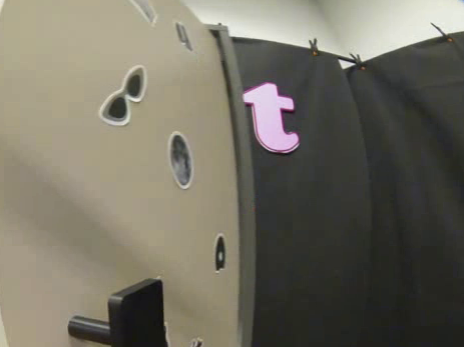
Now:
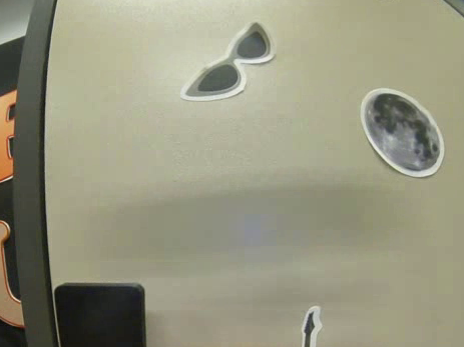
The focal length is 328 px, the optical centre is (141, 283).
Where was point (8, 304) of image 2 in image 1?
out of view
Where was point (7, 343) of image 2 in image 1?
out of view
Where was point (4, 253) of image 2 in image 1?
out of view
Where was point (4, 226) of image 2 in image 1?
out of view
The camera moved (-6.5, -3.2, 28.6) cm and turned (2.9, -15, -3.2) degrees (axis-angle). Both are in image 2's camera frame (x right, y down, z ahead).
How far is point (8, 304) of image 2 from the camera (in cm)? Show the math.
Match in image 1: out of view, so can't triangulate
Depth by eye ≈ 72.8 cm
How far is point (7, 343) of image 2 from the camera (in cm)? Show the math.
Match in image 1: out of view, so can't triangulate
Depth by eye ≈ 76.0 cm
